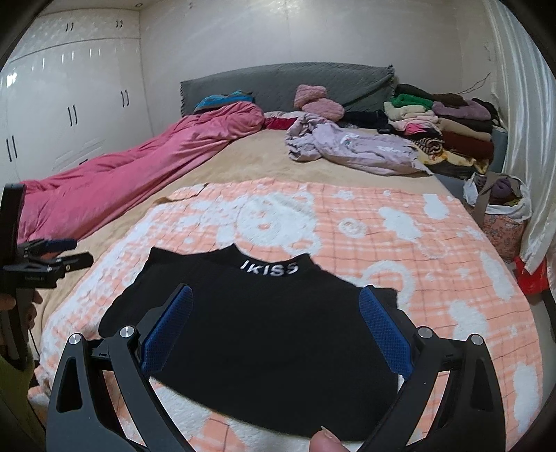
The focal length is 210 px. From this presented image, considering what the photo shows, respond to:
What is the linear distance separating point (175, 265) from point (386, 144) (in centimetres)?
118.5

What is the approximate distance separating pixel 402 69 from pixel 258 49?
1464 millimetres

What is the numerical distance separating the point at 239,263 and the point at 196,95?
2.23 meters

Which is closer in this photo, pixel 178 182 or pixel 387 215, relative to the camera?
pixel 387 215

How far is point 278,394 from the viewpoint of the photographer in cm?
18.3

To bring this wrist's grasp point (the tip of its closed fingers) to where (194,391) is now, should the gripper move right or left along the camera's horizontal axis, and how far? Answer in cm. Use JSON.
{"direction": "left", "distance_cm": 9.7}

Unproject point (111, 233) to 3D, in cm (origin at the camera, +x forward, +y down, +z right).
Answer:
(50.9, 1.6, -50.5)

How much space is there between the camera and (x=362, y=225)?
0.44 metres

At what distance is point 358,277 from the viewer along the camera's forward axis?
0.33 metres

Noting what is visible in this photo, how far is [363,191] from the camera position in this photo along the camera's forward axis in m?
0.59

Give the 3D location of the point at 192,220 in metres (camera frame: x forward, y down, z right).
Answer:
(0.520, -0.021, -0.215)

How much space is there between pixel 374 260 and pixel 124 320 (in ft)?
1.45

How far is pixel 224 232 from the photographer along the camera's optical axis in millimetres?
465

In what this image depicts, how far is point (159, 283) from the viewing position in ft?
1.04

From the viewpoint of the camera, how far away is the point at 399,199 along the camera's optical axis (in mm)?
535

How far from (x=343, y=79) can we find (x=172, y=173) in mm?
1681

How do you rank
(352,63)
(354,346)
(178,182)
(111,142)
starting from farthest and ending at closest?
(111,142) → (352,63) → (178,182) → (354,346)

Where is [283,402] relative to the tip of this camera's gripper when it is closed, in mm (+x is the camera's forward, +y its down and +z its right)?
(45, 152, 7)

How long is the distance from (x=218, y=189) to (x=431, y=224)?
627mm

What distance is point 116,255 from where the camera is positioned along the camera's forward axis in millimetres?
413

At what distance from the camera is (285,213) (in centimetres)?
50.3

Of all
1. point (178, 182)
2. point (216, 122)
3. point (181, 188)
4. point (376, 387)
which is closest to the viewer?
point (376, 387)

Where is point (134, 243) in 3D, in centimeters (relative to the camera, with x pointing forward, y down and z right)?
(44.8, 3.8, -35.4)

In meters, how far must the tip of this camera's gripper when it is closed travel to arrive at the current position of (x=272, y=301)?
0.18

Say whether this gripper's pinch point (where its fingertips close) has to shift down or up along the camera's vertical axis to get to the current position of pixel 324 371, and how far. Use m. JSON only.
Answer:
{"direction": "down", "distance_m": 0.127}

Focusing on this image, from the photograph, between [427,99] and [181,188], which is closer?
[181,188]

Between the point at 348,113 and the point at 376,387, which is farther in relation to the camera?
the point at 348,113
